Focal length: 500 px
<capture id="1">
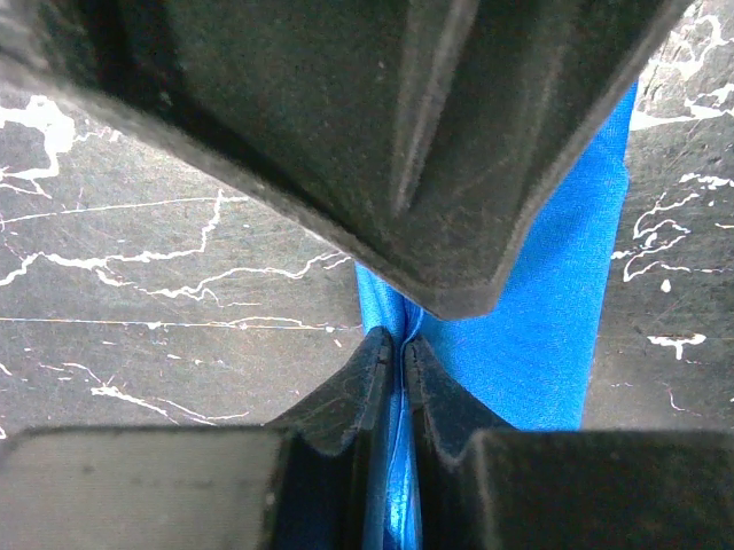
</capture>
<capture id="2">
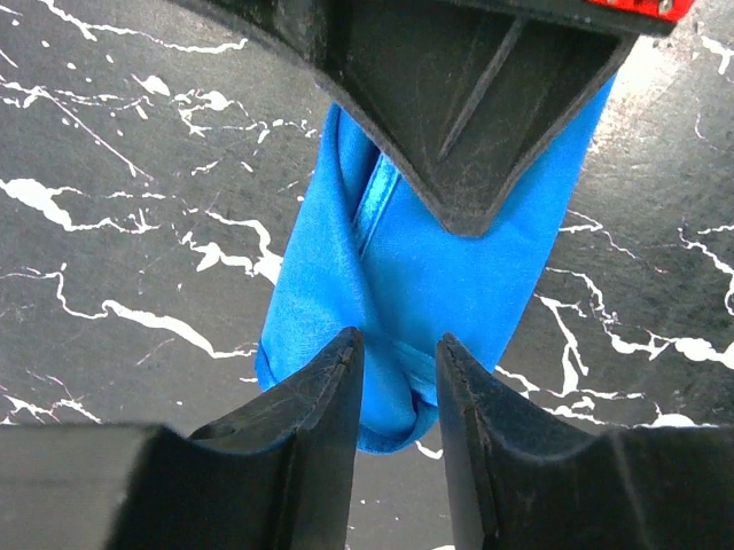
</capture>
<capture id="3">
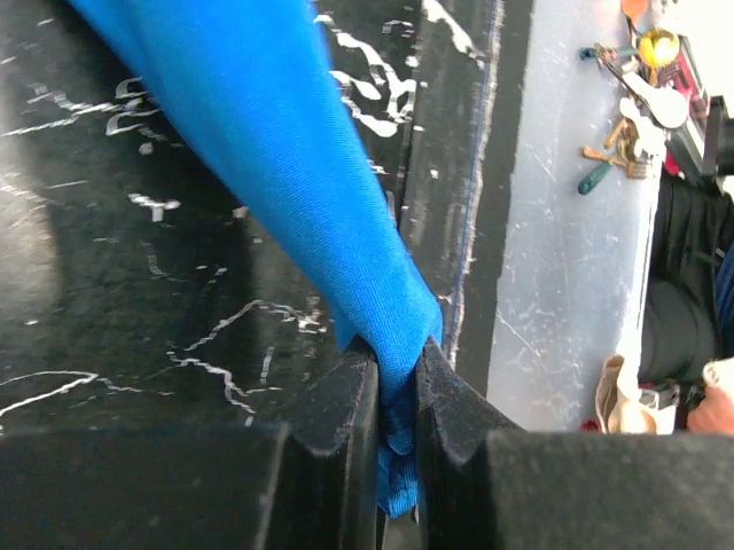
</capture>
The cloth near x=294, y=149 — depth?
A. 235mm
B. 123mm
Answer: B
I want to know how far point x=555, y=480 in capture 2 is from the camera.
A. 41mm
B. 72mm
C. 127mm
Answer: A
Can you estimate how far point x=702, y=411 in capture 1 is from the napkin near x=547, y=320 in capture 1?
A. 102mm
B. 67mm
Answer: B
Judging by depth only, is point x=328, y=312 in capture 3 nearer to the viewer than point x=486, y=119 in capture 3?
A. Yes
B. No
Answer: A
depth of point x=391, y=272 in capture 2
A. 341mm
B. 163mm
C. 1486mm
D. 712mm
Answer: B
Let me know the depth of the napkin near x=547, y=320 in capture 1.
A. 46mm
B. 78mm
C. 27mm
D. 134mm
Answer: D
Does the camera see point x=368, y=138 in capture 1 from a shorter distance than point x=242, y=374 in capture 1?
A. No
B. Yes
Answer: B
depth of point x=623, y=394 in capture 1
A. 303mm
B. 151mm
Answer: B
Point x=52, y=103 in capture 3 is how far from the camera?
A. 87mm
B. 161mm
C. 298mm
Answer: B
